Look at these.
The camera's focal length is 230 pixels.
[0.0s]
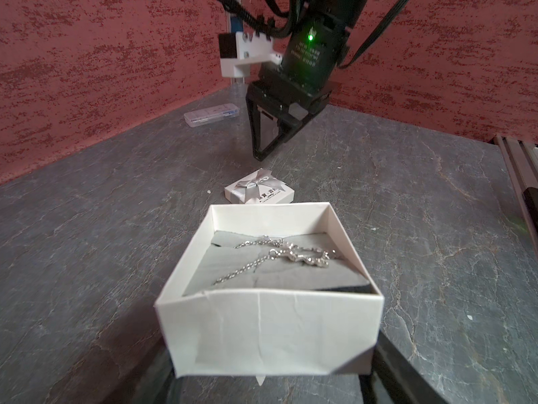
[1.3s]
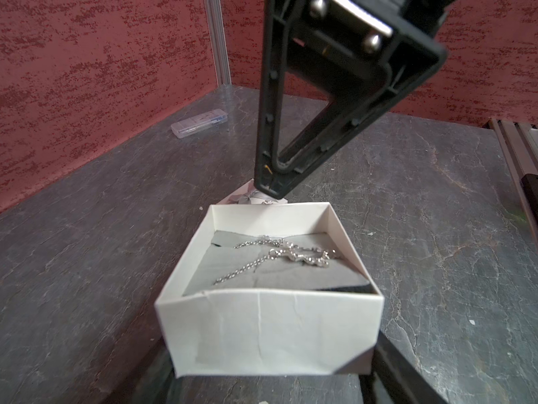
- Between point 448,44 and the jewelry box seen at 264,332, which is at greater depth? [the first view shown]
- Point 448,44
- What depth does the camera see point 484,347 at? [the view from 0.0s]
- 8.3 in
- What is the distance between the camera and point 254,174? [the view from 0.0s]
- 14.1 in
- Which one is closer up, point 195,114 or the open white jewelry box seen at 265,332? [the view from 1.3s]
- The open white jewelry box seen at 265,332
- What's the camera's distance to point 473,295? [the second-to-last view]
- 9.7 in
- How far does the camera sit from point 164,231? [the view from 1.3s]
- 12.6 in
